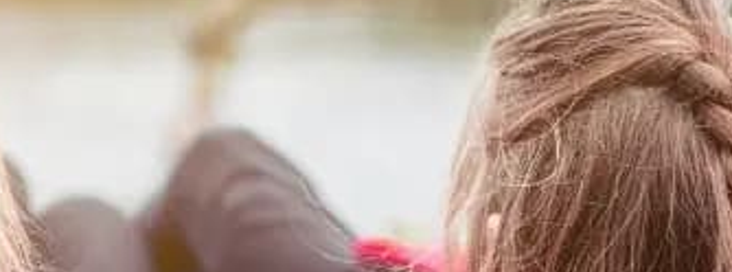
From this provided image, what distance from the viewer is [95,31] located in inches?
331

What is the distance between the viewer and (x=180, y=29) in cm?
810

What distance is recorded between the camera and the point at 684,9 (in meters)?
1.22

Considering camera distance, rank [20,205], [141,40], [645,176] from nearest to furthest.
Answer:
[645,176], [20,205], [141,40]

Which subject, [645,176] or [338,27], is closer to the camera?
[645,176]

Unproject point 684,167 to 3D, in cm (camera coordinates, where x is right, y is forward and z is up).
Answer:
(22, 116, -2)

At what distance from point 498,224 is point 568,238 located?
0.21 ft

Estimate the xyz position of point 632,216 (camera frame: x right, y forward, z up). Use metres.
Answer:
(0.19, 1.17, -0.06)

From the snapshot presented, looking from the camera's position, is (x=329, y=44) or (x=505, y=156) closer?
(x=505, y=156)

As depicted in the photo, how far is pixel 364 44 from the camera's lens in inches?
325

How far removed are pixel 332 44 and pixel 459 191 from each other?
22.8 ft

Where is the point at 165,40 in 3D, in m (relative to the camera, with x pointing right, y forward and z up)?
(-1.00, 8.08, 0.48)

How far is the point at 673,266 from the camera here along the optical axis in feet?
3.87

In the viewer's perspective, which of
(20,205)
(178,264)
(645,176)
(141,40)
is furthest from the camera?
(141,40)

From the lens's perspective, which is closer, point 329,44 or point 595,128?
point 595,128

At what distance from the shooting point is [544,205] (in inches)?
47.1

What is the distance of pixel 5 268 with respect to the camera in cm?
128

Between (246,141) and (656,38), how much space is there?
0.86m

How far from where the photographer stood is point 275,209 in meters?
1.81

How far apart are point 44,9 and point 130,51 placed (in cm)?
175

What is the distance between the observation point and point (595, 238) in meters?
1.19

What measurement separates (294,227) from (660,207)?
0.67 meters

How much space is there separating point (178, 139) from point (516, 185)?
3086 mm
